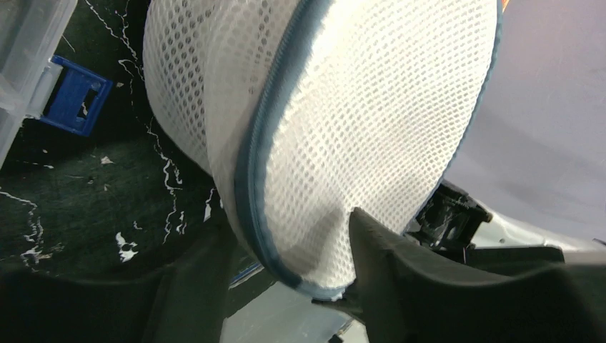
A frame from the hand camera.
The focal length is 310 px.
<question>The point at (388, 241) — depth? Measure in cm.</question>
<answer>9.8 cm.</answer>
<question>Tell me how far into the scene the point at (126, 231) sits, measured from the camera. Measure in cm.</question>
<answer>20.0 cm.</answer>
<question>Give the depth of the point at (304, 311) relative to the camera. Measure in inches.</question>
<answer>20.5 in.</answer>
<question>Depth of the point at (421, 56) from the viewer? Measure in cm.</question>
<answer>13.7 cm.</answer>
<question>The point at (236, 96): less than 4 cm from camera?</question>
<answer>Nope.</answer>
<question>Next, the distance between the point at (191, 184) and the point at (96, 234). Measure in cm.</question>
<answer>6.6 cm.</answer>
